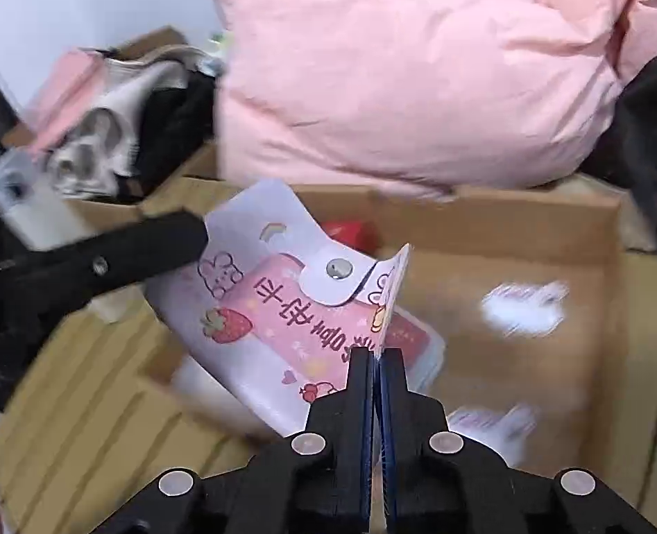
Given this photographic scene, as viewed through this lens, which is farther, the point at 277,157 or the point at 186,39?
the point at 186,39

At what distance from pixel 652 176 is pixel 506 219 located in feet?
0.453

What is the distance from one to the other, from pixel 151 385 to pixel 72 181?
0.644m

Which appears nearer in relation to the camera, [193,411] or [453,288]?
[193,411]

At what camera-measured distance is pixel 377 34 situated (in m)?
0.286

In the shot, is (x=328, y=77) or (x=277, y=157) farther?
(x=277, y=157)

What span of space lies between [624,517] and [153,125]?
0.729m

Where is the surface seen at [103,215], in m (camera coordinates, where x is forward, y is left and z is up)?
(0.682, 0.404, 0.086)

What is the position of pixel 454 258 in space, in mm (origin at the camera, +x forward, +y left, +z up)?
(339, -103, 7)

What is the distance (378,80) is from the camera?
0.295m

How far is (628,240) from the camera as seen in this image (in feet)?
0.944

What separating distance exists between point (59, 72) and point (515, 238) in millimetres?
1448

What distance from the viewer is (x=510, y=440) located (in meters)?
0.232

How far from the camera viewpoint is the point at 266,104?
36.5 cm

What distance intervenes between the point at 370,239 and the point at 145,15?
47.96 inches

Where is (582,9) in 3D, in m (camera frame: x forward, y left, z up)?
(0.250, -0.199, 0.207)

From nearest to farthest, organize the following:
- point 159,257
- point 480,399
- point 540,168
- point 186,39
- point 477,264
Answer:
point 159,257 < point 480,399 < point 540,168 < point 477,264 < point 186,39

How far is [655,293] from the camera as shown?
0.250 m

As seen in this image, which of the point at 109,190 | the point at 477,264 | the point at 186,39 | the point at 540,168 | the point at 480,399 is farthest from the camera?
the point at 186,39

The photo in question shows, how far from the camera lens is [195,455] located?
0.311 metres

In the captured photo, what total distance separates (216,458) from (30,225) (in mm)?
281

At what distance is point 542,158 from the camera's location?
0.938 ft

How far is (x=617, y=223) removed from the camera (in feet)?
0.751
